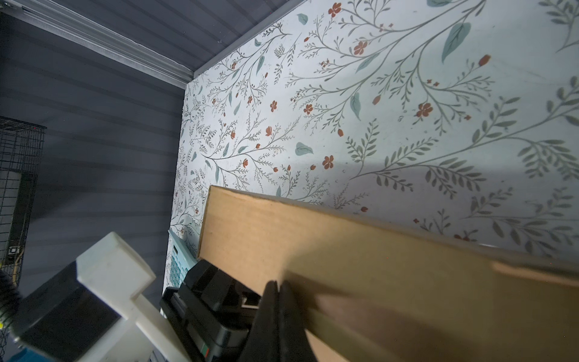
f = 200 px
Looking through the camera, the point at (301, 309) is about 7.5 centimetres away.
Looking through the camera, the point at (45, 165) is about 44.3 centimetres away.
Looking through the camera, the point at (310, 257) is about 8.1 centimetres away.
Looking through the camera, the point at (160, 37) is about 49.9 centimetres away.
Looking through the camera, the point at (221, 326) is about 12.3 centimetres away.
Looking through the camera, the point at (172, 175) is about 62.6 centimetres away.
